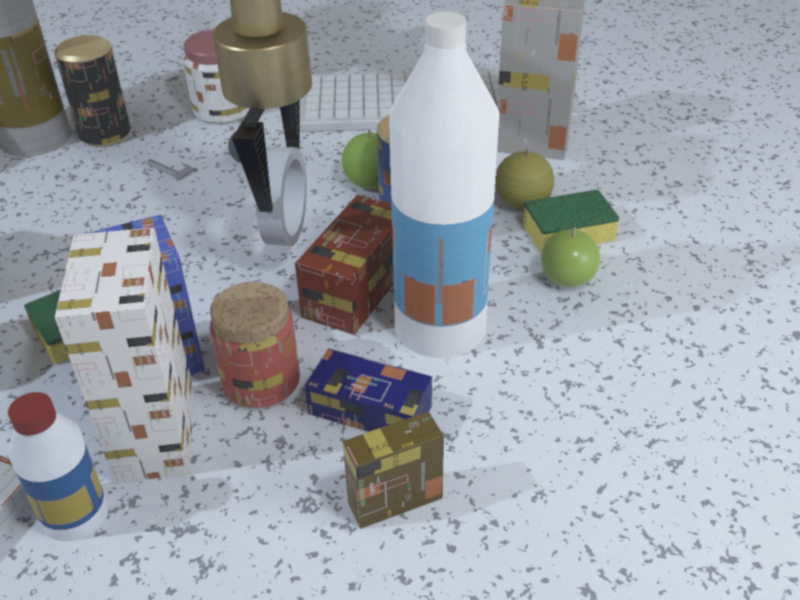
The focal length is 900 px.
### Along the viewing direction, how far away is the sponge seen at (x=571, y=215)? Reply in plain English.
Measured from the camera, the sponge seen at (x=571, y=215) is 957 mm away.

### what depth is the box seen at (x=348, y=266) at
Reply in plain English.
Measured from the camera, the box seen at (x=348, y=266) is 838 mm away.

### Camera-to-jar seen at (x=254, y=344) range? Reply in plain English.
The jar seen at (x=254, y=344) sits 750 mm from the camera.

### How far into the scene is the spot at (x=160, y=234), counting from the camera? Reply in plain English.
From the lens, the spot at (x=160, y=234) is about 773 mm away.

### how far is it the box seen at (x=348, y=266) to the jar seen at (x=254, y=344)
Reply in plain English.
Measured point to point, the box seen at (x=348, y=266) and the jar seen at (x=254, y=344) are 133 mm apart.

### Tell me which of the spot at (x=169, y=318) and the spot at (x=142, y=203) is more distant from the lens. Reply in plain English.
Comparing the spot at (x=142, y=203) and the spot at (x=169, y=318), the more distant object is the spot at (x=142, y=203).

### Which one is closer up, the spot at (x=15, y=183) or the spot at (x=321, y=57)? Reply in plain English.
Looking at the spot at (x=15, y=183) and the spot at (x=321, y=57), what sits nearer the lens is the spot at (x=15, y=183).

